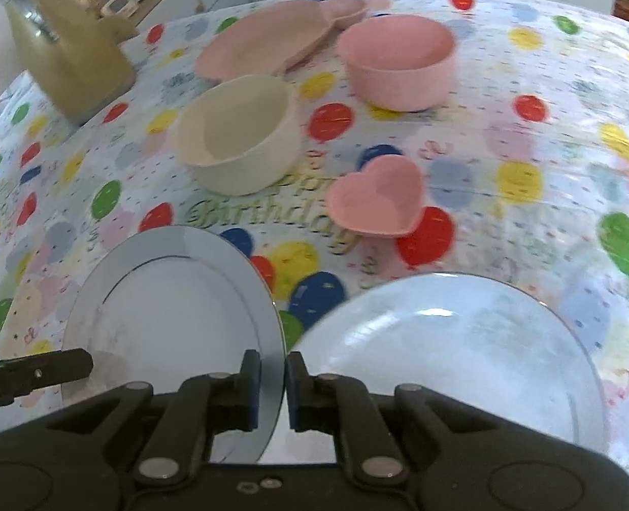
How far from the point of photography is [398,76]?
0.943ft

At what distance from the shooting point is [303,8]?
0.446 m

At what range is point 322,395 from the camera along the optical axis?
0.095m

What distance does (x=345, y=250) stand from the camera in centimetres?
28.0

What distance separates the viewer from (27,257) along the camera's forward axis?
364 millimetres

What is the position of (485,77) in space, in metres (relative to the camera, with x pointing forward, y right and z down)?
(0.338, 0.184, -0.187)

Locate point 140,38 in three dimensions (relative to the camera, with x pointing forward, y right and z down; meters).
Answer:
(0.570, -0.312, -0.415)

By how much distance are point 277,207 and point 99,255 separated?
19.6 centimetres

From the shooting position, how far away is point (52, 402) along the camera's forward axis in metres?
0.272

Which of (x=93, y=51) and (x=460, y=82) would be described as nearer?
(x=460, y=82)

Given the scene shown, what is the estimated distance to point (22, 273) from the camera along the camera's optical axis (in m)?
0.353

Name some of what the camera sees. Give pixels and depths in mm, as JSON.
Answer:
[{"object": "cream bowl", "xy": [234, 133], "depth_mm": 339}, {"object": "pink bowl", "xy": [397, 58], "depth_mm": 347}, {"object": "large pink plate", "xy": [265, 44], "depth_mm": 454}, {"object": "pink heart dish", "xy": [376, 202], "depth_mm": 291}]

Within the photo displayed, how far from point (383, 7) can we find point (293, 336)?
1.498ft

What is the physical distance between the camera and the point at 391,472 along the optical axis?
0.180 ft

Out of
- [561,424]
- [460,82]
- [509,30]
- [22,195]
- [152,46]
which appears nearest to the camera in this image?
[561,424]

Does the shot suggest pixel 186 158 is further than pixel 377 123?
No

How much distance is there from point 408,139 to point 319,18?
0.257 m

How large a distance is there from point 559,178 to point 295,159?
0.230m
